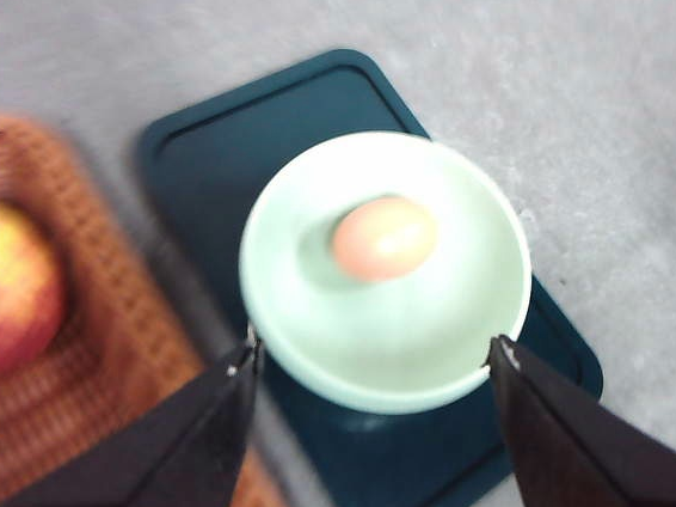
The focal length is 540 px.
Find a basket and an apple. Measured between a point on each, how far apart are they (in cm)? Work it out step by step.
Basket: pixel (121, 354), depth ≈ 23.8 cm
Apple: pixel (25, 283), depth ≈ 22.1 cm
Gap in the image plane ≈ 4.5 cm
Depth gap = 23.8 - 22.1 = 1.7 cm
Distance = √(gap in the image plane² + depth gap²) = √(4.5² + 1.7²) = 4.8 cm
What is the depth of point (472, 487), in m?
0.276
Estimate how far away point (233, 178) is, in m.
0.323
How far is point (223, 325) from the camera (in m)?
0.291
